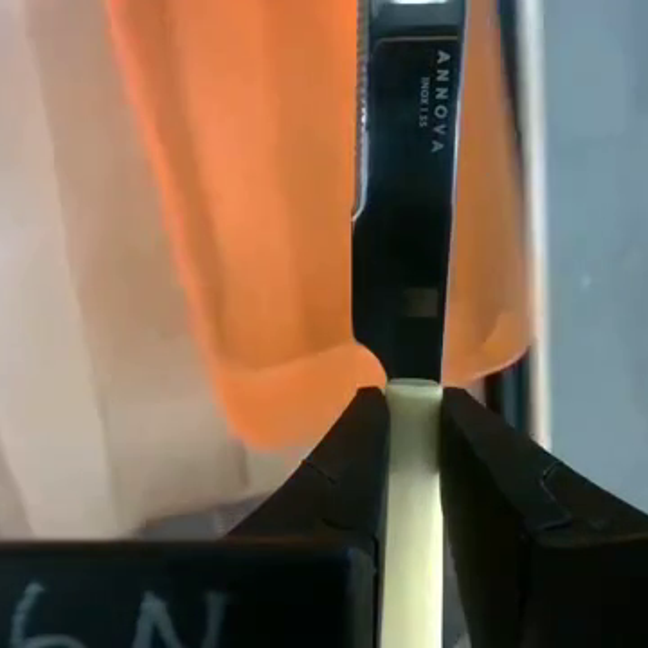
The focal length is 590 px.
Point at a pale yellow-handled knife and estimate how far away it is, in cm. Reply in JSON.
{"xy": [407, 234], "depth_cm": 9.7}
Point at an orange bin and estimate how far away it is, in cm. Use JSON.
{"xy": [267, 215], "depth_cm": 25.9}
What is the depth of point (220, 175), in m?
0.25
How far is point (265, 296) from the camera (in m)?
0.26
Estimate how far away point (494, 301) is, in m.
0.24
